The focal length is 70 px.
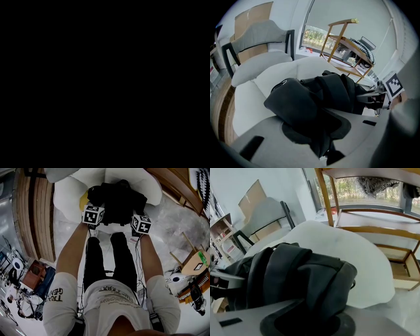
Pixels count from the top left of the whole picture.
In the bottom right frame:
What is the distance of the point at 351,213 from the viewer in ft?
1.49

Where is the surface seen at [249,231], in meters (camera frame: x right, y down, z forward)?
(-0.630, -0.219, 0.564)

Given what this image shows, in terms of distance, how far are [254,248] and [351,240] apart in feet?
2.17

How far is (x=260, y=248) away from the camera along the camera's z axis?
1.412 feet

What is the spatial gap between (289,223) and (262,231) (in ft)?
2.43

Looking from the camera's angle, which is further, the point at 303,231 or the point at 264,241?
the point at 264,241

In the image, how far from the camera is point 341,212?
1.540 ft

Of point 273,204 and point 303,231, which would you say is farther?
point 273,204

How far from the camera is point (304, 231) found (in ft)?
0.99

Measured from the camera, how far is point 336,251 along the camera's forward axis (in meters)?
0.23

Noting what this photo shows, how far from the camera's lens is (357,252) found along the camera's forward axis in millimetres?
209

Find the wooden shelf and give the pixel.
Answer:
[385, 220]

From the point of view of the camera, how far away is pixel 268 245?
0.37 meters

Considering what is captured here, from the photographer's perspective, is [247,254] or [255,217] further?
[255,217]

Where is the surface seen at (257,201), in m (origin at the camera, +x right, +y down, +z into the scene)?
(-0.577, -0.560, 0.580)

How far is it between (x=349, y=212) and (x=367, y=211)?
0.12m

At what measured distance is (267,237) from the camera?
0.60 m

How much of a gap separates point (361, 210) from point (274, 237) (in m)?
0.64
